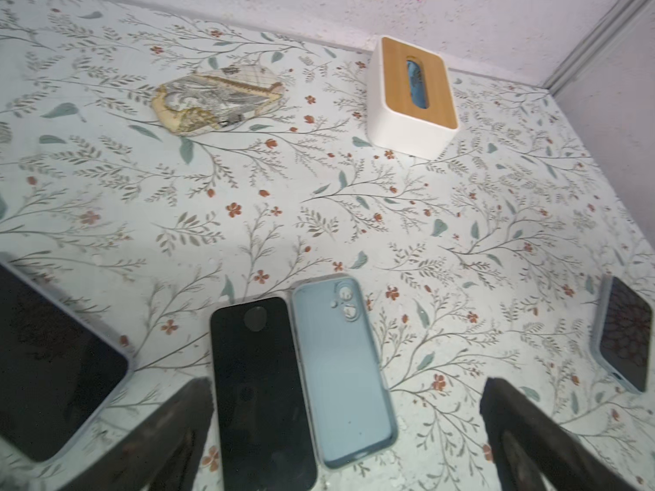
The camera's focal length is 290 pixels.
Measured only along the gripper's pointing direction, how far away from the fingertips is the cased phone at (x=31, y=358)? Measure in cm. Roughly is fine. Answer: 9 centimetres
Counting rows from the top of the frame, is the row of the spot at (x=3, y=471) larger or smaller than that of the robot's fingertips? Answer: Larger
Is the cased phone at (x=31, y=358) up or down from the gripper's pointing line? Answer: Down
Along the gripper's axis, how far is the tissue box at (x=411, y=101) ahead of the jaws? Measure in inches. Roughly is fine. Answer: 15 inches
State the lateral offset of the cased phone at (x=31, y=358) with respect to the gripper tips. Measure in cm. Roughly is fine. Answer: Left by 23 centimetres
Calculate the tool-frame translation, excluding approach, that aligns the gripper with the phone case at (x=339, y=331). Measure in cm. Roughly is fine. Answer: Left by 1 centimetre and down by 13 centimetres
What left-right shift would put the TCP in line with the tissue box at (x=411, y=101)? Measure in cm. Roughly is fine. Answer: Right by 10 centimetres
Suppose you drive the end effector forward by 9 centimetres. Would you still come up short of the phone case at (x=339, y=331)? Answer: Yes
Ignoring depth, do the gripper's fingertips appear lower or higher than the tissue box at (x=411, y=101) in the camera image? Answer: Lower
